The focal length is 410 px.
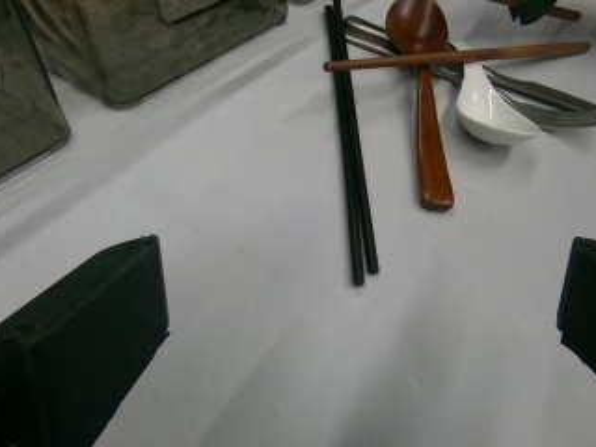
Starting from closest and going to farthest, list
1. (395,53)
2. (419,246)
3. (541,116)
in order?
1. (419,246)
2. (541,116)
3. (395,53)

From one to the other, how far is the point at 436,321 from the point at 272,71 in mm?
174

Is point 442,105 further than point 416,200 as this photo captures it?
Yes

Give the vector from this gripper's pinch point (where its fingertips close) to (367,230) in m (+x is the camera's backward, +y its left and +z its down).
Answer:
(-0.056, -0.012, -0.005)

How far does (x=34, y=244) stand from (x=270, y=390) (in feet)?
0.34

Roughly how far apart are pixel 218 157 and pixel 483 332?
0.448ft

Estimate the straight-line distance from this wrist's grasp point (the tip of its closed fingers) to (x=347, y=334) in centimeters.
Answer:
4.3

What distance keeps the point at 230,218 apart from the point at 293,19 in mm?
189

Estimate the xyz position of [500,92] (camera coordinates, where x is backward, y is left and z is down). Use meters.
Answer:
(-0.251, -0.130, -0.085)

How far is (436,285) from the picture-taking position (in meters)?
0.16

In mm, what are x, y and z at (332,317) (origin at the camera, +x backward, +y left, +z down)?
(-146, -13, 34)

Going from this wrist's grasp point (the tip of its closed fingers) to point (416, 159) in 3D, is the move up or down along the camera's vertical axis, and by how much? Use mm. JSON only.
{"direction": "up", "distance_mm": 41}

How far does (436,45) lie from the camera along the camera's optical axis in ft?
0.82

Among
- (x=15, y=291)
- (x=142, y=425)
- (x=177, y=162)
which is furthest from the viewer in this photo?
(x=177, y=162)

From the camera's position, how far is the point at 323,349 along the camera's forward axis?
5.44 inches

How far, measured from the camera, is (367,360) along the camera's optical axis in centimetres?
13.7

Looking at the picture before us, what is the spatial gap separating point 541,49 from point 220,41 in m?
0.22

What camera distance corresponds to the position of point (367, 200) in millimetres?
179

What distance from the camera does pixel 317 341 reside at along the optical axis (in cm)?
14.0

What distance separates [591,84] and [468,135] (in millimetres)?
135

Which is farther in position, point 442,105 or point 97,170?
point 442,105

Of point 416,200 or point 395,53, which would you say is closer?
point 416,200

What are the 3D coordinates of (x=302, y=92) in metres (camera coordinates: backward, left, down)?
(-0.233, -0.003, -0.076)

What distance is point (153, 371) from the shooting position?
0.425 feet

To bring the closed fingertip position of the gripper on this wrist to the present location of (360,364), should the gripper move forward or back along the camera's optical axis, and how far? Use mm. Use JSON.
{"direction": "forward", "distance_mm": 23}

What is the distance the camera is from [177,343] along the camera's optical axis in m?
0.14

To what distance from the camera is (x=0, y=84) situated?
0.16 metres
